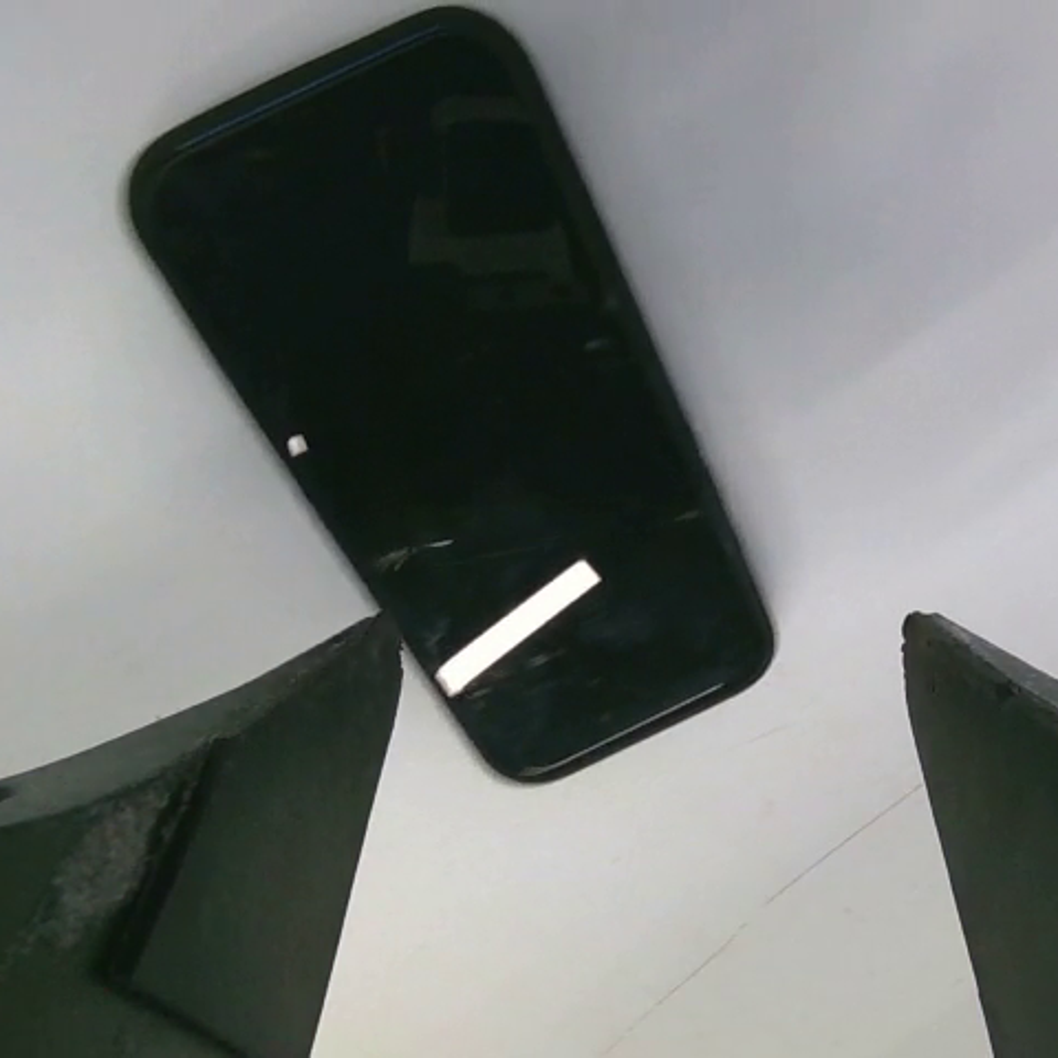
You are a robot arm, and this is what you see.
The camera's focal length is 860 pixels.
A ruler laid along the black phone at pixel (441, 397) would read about 0.156 m.
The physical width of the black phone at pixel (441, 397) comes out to 0.076 m.
